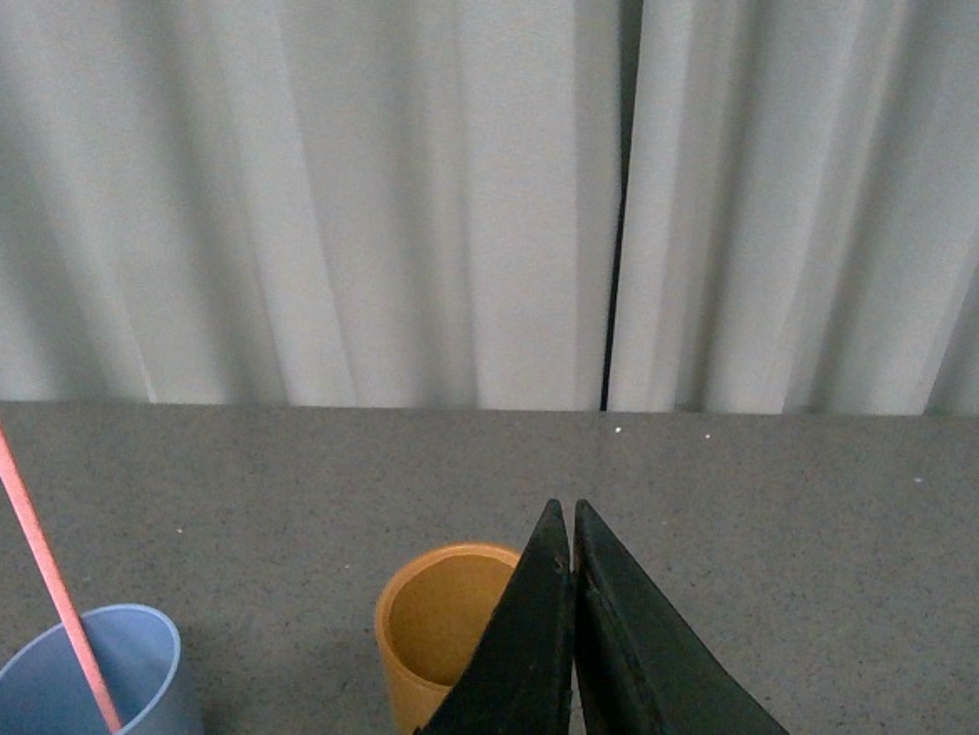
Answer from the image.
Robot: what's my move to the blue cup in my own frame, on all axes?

Left 0.219 meters, then down 0.221 meters, then forward 0.107 meters

